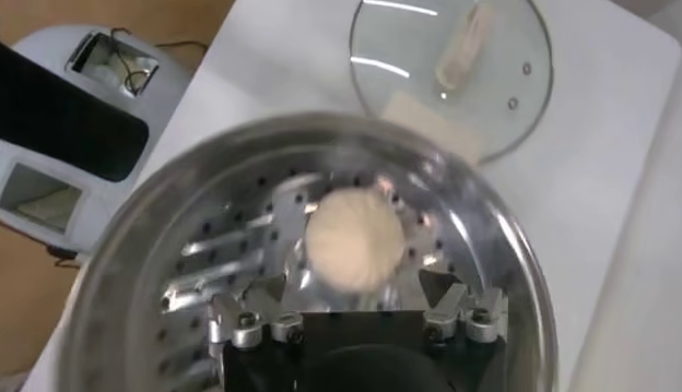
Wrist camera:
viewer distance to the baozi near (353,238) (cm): 24.5
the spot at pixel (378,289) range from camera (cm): 28.6
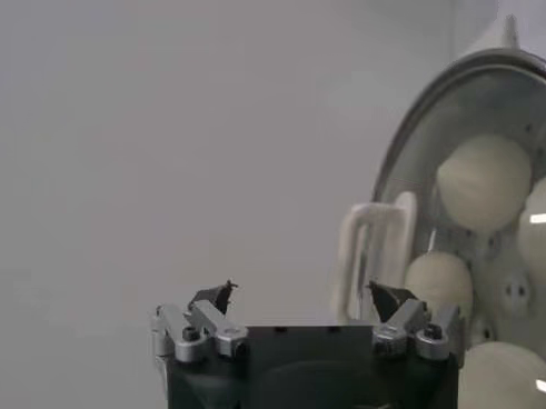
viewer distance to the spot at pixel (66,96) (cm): 57.8
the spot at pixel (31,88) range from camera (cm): 57.2
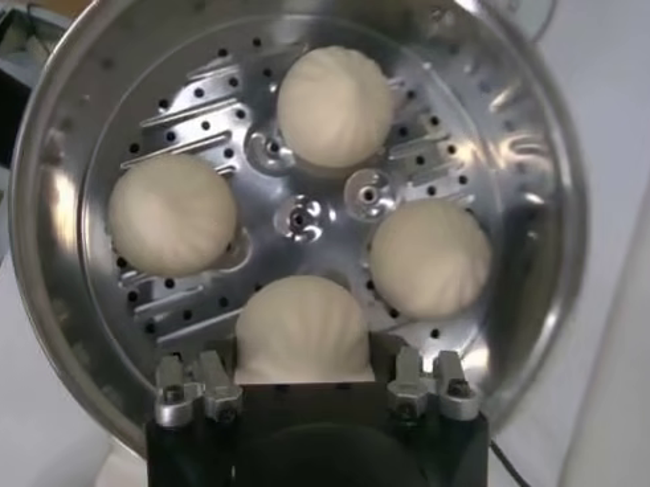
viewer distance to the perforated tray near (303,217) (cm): 29.0
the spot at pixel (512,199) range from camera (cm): 28.3
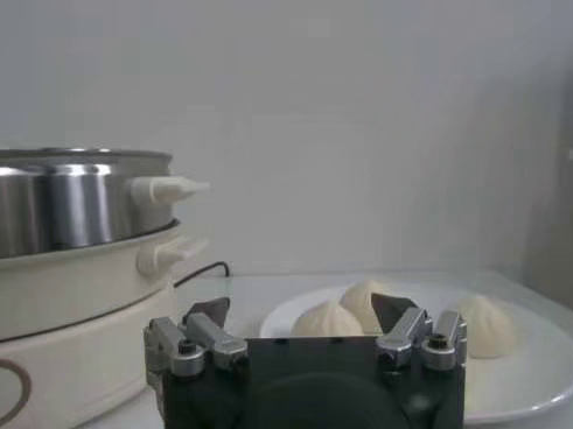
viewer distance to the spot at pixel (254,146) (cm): 73.5
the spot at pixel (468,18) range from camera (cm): 70.2
